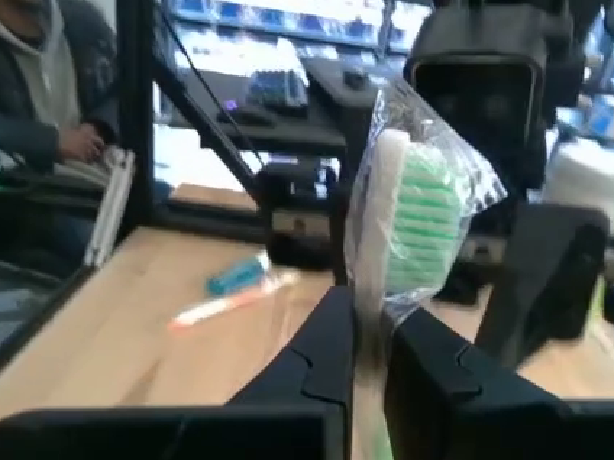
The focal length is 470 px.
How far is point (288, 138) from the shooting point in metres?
0.95

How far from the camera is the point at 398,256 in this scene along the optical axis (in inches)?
3.45

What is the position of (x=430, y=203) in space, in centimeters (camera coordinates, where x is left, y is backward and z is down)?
(-2.3, -8.6, -0.5)

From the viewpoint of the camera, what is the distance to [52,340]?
1.482 feet

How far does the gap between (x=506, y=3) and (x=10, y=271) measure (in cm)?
139.4

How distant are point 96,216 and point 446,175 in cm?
66.1

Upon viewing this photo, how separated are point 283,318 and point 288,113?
635 millimetres

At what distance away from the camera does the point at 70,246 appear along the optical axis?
1219 mm

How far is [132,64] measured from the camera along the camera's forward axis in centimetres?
56.3

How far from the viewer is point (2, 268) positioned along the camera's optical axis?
4.139 feet

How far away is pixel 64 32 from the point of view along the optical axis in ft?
4.44

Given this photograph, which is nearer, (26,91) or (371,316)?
(371,316)

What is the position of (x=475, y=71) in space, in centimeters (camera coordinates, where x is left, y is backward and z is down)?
(-6.1, -16.5, -5.7)

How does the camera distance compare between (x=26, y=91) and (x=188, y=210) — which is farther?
(x=26, y=91)

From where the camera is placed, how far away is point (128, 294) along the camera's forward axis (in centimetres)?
52.8

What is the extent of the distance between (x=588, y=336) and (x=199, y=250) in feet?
1.66

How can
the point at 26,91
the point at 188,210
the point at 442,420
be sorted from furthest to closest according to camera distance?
the point at 26,91 > the point at 188,210 > the point at 442,420

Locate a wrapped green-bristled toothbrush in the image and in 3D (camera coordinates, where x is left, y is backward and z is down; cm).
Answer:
(409, 223), at (-1.9, -8.6, -0.1)
